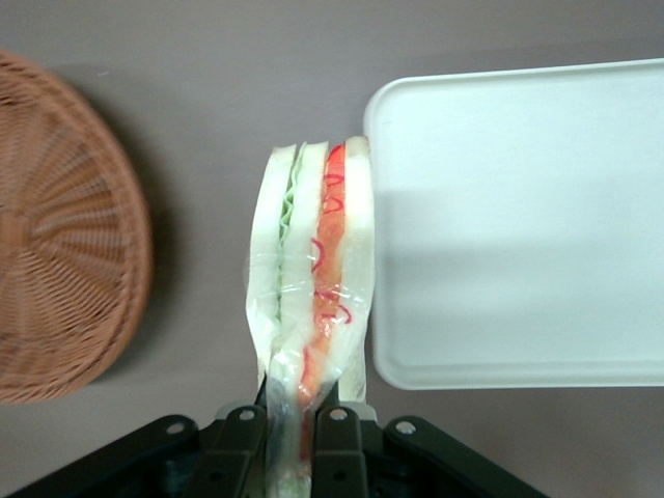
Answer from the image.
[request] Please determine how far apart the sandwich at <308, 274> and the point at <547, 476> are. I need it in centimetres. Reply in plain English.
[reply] The point at <547, 476> lies at a distance from the sandwich at <308, 274> of about 37.0 cm.
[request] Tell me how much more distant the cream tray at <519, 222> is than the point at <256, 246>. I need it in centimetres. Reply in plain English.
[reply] The range offset of the cream tray at <519, 222> beyond the point at <256, 246> is 17.1 cm.
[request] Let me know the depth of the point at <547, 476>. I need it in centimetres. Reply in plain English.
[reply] The point at <547, 476> is at a depth of 37.9 cm.
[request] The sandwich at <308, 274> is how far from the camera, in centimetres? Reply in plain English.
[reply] The camera is separated from the sandwich at <308, 274> by 15.4 cm.
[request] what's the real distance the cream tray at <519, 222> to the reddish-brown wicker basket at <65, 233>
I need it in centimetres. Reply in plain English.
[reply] Measured point to point, the cream tray at <519, 222> and the reddish-brown wicker basket at <65, 233> are 39.5 cm apart.
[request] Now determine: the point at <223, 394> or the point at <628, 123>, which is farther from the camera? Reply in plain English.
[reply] Looking at the point at <223, 394> and the point at <628, 123>, the one further back is the point at <223, 394>.
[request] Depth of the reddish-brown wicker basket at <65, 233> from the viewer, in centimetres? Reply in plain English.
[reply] The distance from the camera to the reddish-brown wicker basket at <65, 233> is 35.7 cm.
